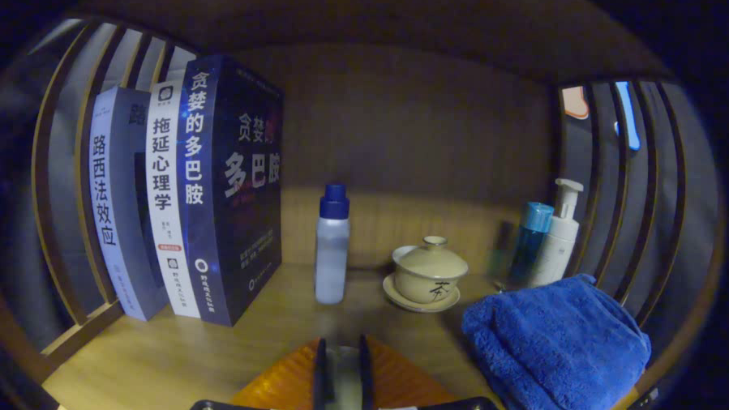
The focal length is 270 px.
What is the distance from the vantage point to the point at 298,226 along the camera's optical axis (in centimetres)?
33.4

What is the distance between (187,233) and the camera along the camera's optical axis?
0.172 metres

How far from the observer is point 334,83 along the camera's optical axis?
0.992ft

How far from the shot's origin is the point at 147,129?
0.501 feet

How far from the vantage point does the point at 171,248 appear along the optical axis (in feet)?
0.567

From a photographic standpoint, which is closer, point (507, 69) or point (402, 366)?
point (402, 366)

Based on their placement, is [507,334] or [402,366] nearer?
[402,366]

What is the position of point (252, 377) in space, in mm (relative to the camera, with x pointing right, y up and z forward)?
(-78, -137, 137)

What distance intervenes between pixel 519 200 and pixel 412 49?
0.280m

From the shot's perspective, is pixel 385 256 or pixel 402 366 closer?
pixel 402 366

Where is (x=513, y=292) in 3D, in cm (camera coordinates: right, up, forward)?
(13.1, -8.1, 19.1)

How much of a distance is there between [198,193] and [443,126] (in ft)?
0.939

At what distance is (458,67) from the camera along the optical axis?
0.985 ft

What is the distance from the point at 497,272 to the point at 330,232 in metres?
0.281

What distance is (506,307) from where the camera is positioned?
162 mm

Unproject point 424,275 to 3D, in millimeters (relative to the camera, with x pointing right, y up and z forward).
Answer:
(55, -71, 226)

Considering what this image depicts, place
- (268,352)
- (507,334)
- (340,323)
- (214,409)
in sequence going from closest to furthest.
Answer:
(214,409) < (507,334) < (268,352) < (340,323)

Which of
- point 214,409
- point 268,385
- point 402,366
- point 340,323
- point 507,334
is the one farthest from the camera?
point 340,323

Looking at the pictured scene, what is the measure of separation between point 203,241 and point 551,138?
1.493ft

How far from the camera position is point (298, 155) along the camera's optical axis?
12.52 inches

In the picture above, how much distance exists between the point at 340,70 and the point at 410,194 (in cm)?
20.4

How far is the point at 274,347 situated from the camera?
17.6 cm

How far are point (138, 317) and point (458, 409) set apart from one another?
0.269 meters
